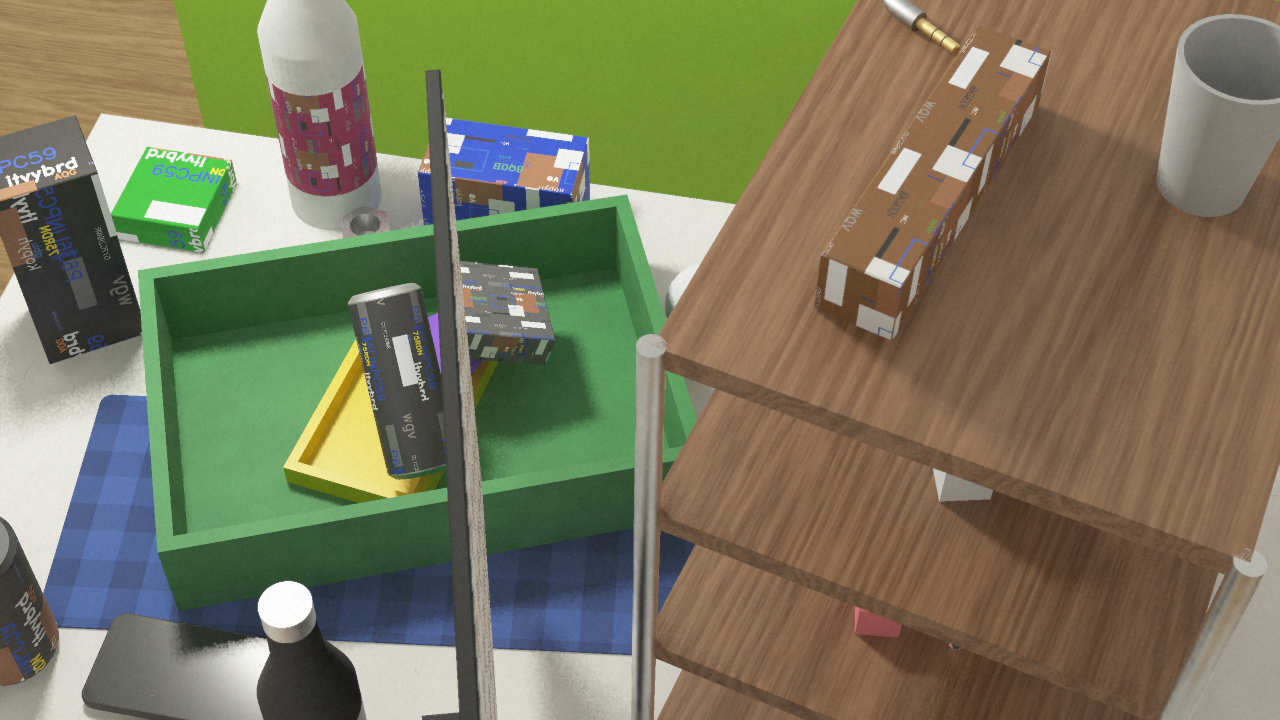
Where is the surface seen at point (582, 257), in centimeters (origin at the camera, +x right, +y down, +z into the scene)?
(-4.6, -8.2, 146.3)

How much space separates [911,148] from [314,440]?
610 mm

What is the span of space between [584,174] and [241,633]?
18.37 inches

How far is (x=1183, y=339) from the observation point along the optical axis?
34.71 inches

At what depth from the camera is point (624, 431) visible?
1377 mm

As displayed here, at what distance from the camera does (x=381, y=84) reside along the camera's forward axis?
5.842ft

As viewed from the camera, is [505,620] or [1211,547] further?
[505,620]

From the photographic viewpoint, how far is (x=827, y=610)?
1106 millimetres

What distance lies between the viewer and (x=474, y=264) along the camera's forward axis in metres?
1.373

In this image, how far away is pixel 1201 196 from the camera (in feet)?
3.023

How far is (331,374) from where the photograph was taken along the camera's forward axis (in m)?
1.409

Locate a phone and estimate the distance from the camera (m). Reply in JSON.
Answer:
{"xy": [176, 671], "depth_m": 1.238}

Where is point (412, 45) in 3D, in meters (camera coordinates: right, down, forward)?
(-0.217, -0.300, 1.733)

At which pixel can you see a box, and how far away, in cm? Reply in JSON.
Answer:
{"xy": [174, 199], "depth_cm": 149.1}

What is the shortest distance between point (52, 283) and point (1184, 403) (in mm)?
860

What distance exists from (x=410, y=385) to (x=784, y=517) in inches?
15.21

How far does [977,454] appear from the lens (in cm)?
83.7

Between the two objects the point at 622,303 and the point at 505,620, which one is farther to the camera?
the point at 622,303

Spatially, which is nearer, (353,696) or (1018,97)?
(1018,97)
